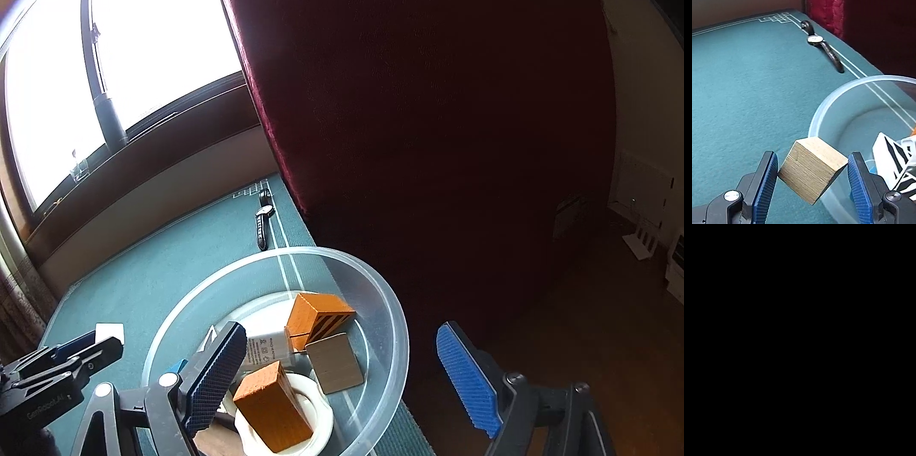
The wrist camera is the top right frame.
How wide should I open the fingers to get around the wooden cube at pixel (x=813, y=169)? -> Something like 3.2 cm.
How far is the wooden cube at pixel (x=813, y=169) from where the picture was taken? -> Roughly 11.5 cm from the viewpoint.
